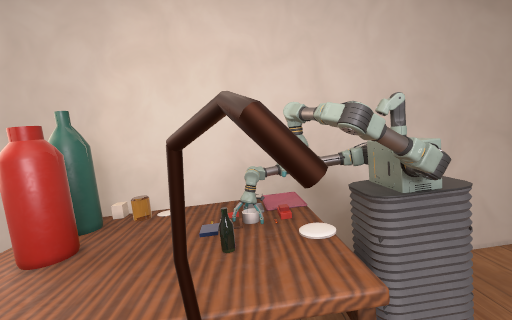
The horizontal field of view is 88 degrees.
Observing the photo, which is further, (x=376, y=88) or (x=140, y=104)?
(x=376, y=88)

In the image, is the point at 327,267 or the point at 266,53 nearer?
the point at 327,267

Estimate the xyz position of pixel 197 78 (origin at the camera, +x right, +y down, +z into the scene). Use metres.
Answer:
(-0.449, -0.626, 2.051)

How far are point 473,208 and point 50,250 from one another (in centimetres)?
304.5

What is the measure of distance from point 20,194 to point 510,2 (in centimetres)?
353.4

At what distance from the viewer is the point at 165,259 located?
1.088 meters

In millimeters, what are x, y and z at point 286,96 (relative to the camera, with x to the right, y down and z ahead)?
(242, -504, 2120)

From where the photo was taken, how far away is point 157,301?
811 mm

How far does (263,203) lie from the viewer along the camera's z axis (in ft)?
5.756

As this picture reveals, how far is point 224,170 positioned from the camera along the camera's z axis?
2.142 metres

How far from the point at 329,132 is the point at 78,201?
1.788 metres

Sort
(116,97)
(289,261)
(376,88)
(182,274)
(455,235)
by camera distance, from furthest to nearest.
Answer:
1. (376,88)
2. (116,97)
3. (455,235)
4. (289,261)
5. (182,274)

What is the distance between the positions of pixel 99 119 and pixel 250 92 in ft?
3.827

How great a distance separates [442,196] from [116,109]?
2111mm

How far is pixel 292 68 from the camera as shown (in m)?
2.101

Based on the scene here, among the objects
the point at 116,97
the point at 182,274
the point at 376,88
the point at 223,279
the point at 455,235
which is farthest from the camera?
the point at 376,88

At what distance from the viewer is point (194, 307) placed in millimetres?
694

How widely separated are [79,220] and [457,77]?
293.5cm

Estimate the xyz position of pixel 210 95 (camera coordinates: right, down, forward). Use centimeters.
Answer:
(-35.3, -50.0, 207.2)

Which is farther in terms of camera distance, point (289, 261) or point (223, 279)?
point (289, 261)

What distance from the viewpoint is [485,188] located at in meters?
2.342

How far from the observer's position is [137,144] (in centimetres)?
206.7

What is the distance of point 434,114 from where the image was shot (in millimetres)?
2234
